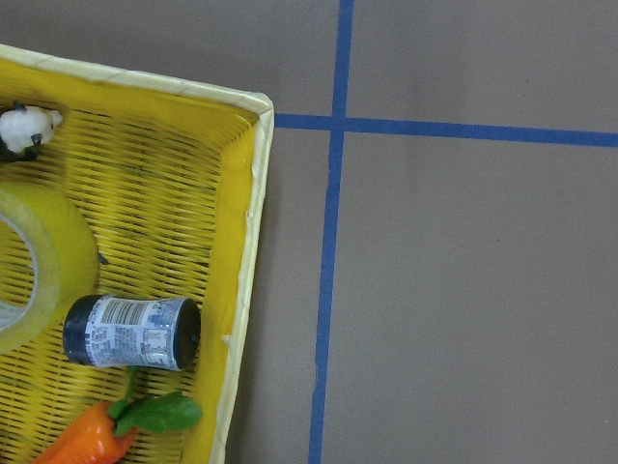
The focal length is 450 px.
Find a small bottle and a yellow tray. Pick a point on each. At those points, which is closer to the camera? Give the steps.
Small bottle: at (110, 331), depth: about 28.9 cm
Yellow tray: at (159, 159), depth: about 32.2 cm
Comparison: 28.9 < 32.2
Closer to the camera: small bottle
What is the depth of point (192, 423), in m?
0.31
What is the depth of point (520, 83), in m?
0.32
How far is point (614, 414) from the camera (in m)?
0.35
